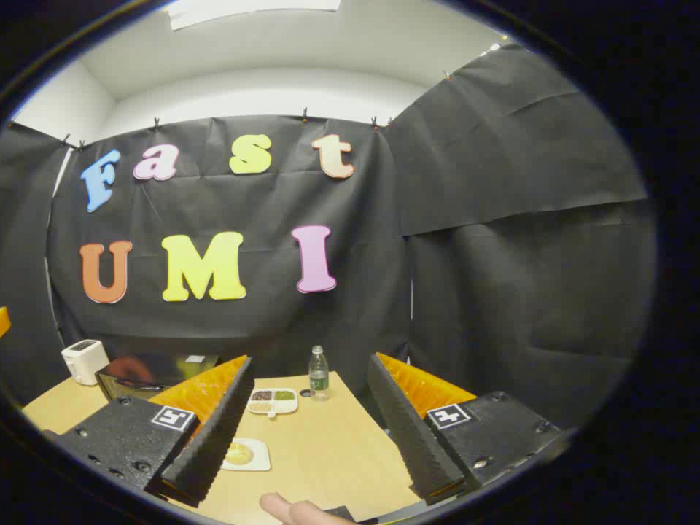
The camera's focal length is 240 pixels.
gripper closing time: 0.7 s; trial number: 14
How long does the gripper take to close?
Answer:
0.7 s
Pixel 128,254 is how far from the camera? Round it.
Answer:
about 67 cm
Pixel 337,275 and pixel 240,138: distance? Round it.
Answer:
about 91 cm
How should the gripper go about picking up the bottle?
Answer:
Close the jaws gently around the middle of its body and keep it upright as it lifts.
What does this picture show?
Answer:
It shows a fisheye view of a gripper over a wooden table with a few objects on it, in front of a black backdrop with colorful letters.
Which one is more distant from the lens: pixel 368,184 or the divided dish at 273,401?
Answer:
pixel 368,184
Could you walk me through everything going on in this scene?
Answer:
A two-jawed gripper with orange and black fingers reaches over a light wooden table that holds a clear bottle, a divided dish, a pale plate and a few other items. Black sheeting covers the walls behind it, decorated with big colorful letters that spell "Fast UMI". Part of someone's hand shows at the bottom edge.
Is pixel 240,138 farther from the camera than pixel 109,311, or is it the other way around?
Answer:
pixel 240,138
